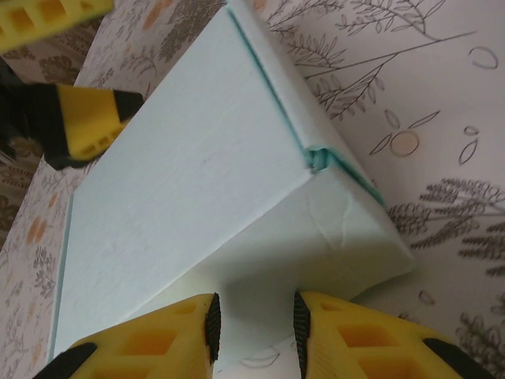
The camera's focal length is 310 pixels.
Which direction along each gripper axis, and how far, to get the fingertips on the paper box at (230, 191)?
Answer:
Left: 8 mm; up: 35 mm; forward: 8 mm.
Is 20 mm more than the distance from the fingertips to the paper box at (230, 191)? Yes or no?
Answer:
No.
